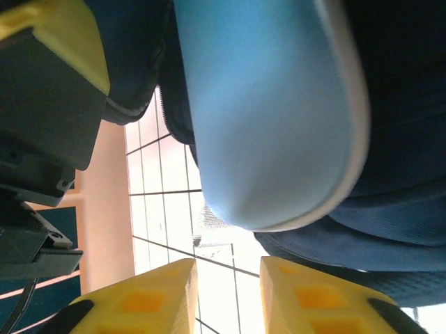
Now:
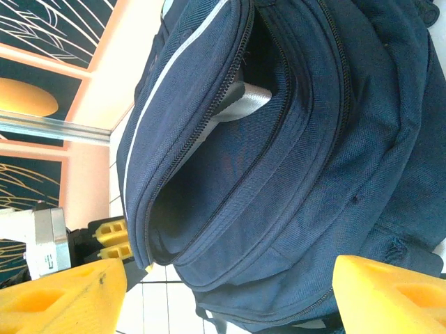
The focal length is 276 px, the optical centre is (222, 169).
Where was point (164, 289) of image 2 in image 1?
[186, 199]
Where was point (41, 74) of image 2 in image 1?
out of view
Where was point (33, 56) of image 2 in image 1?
out of view
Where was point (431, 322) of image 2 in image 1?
on the gripper
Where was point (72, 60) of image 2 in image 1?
out of view
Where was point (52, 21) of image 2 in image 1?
out of view
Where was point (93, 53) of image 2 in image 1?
out of view
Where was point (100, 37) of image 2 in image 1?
out of view
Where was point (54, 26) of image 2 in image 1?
out of view
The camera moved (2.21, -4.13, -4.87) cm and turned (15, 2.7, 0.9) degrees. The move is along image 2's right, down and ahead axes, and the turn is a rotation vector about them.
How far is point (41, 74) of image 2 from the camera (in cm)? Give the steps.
Same point in image 1: out of view, so can't triangulate
Depth ≈ 58.4 cm
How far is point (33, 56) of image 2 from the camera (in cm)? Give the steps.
Same point in image 1: out of view, so can't triangulate
Depth ≈ 53.3 cm
